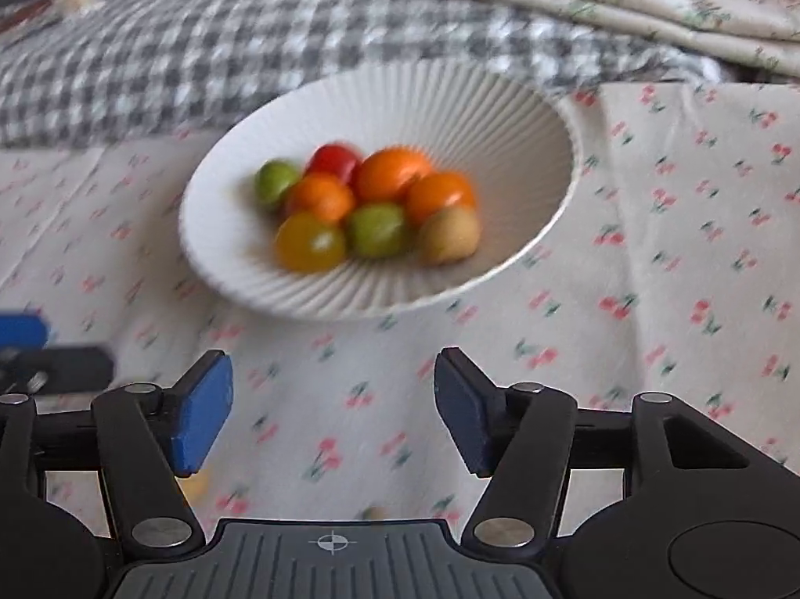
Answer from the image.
the green fruit near (374, 226) width estimate (cm) ... 2.8
farther object (the ribbed white plate | the green fruit near (374, 226)) ... ribbed white plate
